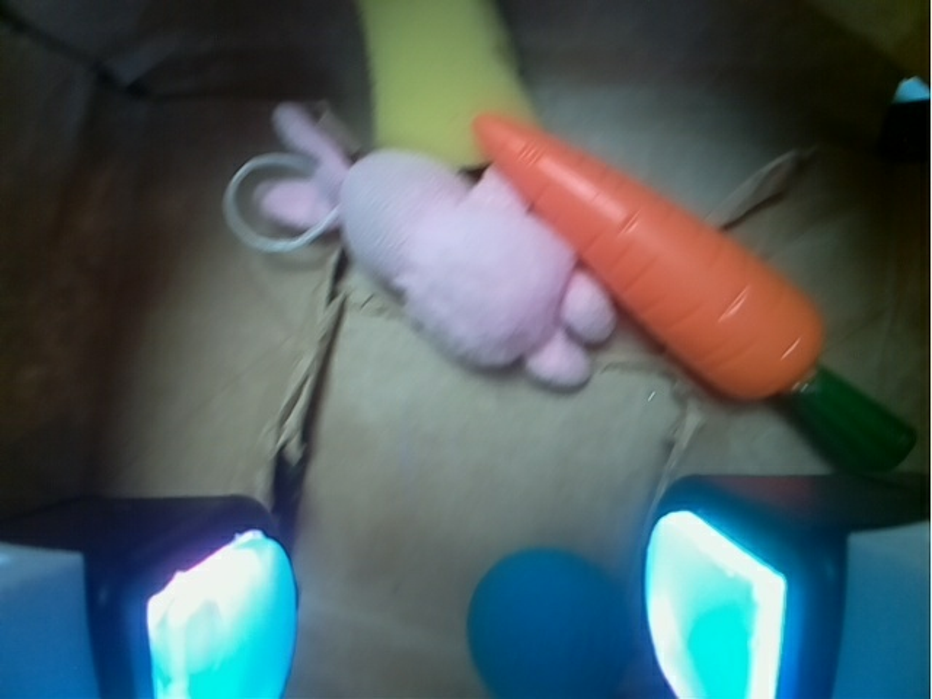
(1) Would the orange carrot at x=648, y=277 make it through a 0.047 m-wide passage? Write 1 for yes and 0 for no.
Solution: 1
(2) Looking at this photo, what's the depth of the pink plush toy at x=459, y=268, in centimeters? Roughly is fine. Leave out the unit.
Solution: 11
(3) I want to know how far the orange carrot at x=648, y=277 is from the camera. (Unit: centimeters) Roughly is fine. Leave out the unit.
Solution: 11
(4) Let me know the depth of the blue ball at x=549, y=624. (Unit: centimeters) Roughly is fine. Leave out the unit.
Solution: 11
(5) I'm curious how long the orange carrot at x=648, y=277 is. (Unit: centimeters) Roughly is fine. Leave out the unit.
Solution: 10
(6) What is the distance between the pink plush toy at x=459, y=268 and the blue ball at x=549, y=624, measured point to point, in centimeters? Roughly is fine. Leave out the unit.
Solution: 9
